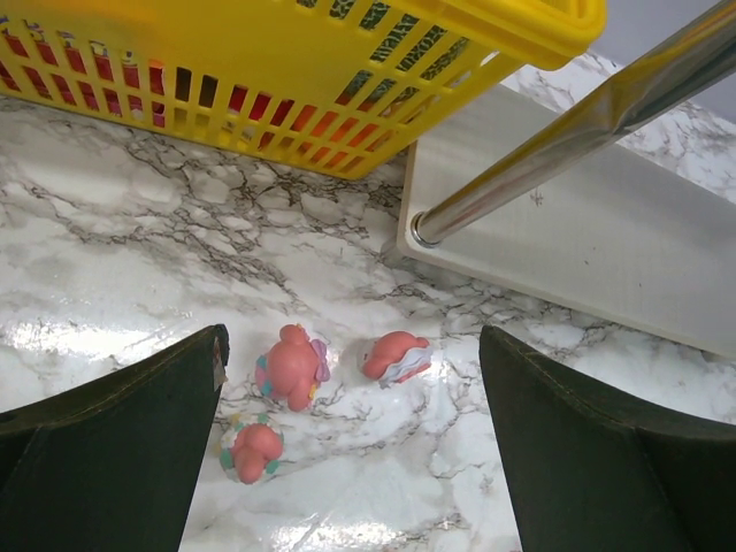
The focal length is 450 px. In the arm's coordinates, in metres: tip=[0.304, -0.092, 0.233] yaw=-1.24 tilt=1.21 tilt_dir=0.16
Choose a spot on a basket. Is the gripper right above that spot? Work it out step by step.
Basket: at (345, 69)
Where the gripper would land: (244, 385)
Error right in the picture: about 0.016 m
Error up in the picture: about 0.161 m
Picture right, in the arm's axes = (cos(yaw), sin(yaw)) = (cos(-1.24), sin(-1.24)) = (0.325, -0.946)
Picture up, in the arm's axes = (-sin(yaw), cos(yaw)) = (0.946, 0.325)
Move = error right * picture right + error up * picture up = 0.016 * (0.325, -0.946) + 0.161 * (0.946, 0.325) = (0.158, 0.037) m
New position = tip + move = (0.304, -0.092) + (0.158, 0.037) = (0.462, -0.055) m
Distance to move = sqrt(0.158^2 + 0.037^2) = 0.162 m
Lined up (within 0.02 m)? 0.162 >= 0.02, so no
